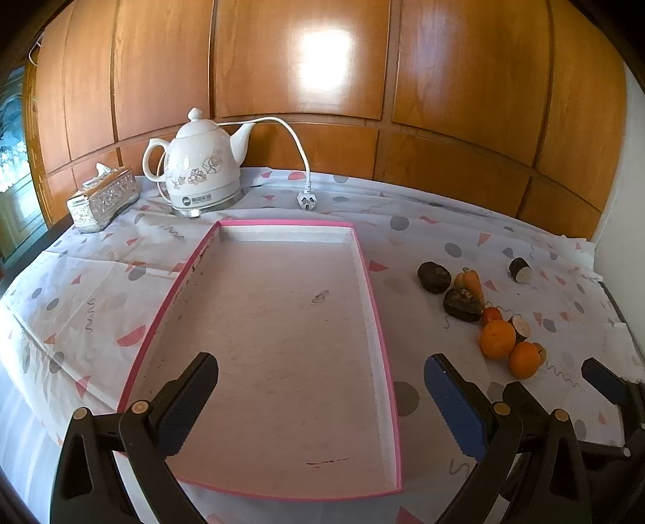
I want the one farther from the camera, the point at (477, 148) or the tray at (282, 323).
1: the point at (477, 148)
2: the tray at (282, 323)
1
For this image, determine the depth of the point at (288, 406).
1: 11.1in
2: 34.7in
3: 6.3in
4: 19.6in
3
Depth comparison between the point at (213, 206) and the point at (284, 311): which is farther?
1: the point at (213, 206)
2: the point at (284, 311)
1
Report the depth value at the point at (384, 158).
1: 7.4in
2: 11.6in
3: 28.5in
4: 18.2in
4
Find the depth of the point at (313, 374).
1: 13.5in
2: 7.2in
2
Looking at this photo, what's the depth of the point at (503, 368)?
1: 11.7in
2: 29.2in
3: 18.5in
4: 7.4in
4
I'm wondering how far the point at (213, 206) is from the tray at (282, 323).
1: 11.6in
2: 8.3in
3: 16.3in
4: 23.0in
1
